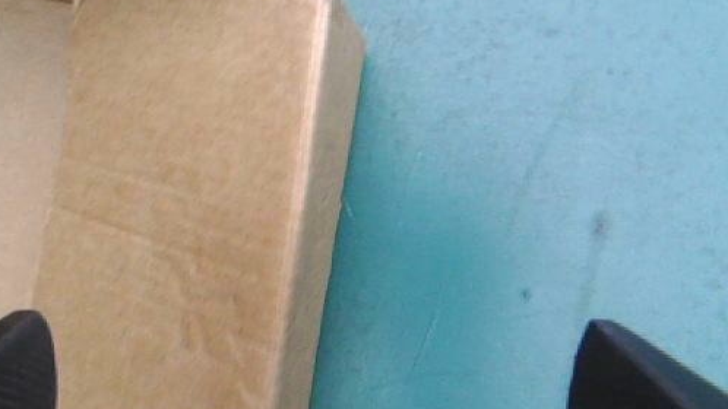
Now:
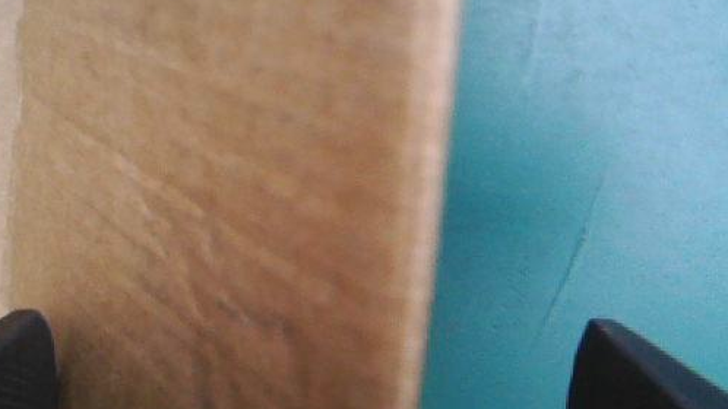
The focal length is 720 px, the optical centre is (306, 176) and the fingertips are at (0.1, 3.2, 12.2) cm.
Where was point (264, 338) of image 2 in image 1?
[222, 305]
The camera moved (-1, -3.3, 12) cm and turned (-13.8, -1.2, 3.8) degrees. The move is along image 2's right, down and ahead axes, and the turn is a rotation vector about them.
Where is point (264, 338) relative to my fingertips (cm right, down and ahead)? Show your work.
Match in image 1: (222, 305)
Lens distortion: small
Without the rotation = (222, 305) rotated by (13.8, 1.2, -3.8) degrees = (241, 135)
Disparity in y = 135 - 338 = -203 px
Pixels from centre = 135 - 176 = -41 px
Depth = (focal length * move down - pixels from centre * move ahead) / disparity = (720 * (-3.3) - (-41) * 12) / (-203) = (-2376 - (-492)) / (-203) = -1884 / (-203) = 9.3 cm
Right of the camera = (x - centre x) * depth / focal length = (264 - 306) * 9.3 / 720 = -0.5 cm
Down from the camera = (y - centre y) * depth / focal length = (338 - 176) * 9.3 / 720 = 2.1 cm
Offset = (right, down, depth) - fingertips = (-0.5, 2.1, 9.3) - (0.1, 3.2, 12.2) = (-0.6, -1.1, -2.9) cm
Would closing now pinch that exact spot? no
